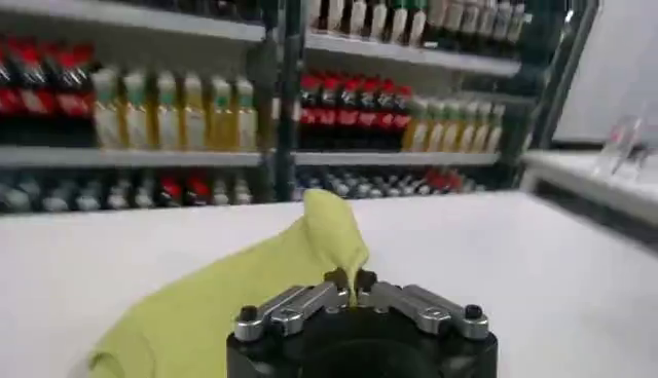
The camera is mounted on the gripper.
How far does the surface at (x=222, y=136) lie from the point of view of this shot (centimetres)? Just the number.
100.8
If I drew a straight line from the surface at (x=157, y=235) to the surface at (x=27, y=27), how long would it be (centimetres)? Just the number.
100.4
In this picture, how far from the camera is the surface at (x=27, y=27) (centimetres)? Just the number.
98.4
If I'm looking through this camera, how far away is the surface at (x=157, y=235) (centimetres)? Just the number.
44.5
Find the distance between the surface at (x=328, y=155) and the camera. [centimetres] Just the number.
111.4
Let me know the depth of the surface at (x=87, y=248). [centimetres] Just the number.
40.4
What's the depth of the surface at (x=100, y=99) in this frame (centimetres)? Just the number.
86.5
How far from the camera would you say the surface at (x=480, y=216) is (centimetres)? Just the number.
65.0
